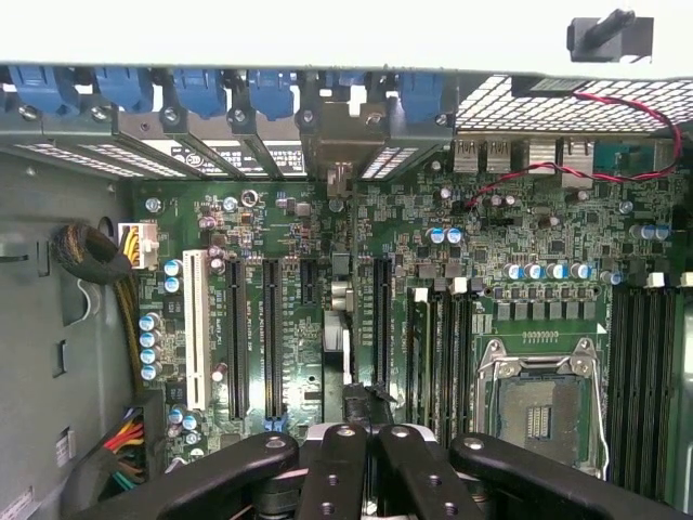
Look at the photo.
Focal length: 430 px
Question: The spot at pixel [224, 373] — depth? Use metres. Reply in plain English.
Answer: Its depth is about 0.238 meters.

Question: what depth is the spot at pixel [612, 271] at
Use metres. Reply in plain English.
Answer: Depth: 0.250 meters.

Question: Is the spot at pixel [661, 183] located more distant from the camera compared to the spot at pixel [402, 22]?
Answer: Yes.

